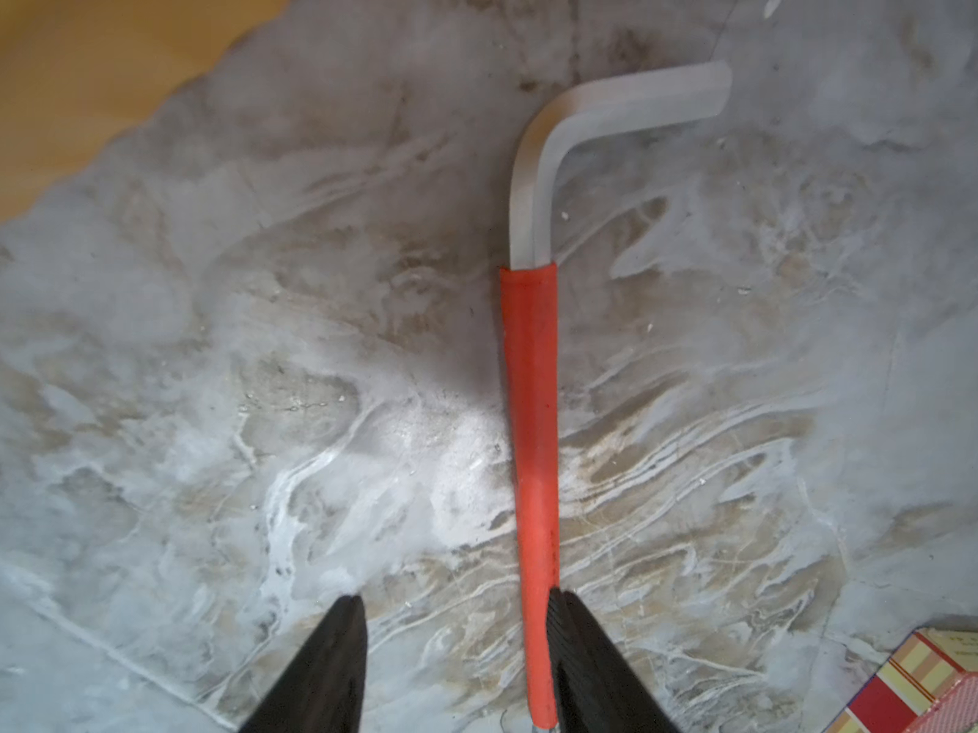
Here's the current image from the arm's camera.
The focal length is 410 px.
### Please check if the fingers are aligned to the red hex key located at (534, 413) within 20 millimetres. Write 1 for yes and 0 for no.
0

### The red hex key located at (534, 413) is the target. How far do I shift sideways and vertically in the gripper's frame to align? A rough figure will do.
21 millimetres right, 29 millimetres up

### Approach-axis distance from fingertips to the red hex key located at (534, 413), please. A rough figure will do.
Approx. 35 millimetres

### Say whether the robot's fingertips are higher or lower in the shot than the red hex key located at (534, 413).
Lower

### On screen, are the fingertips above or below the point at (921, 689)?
Above

